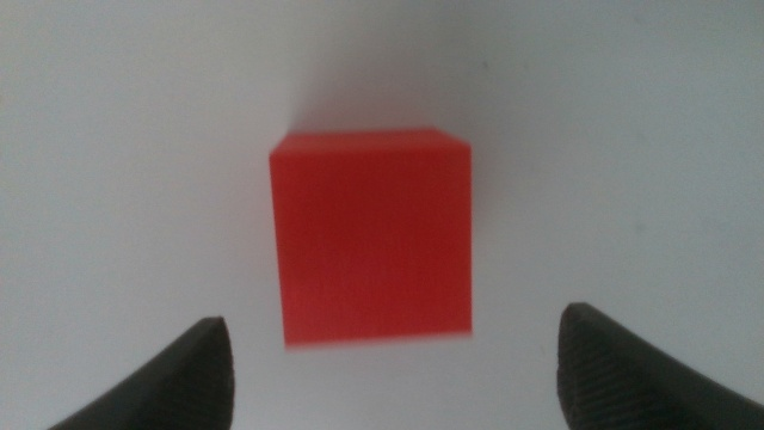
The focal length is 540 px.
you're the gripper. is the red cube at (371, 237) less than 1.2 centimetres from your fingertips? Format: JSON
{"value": false}
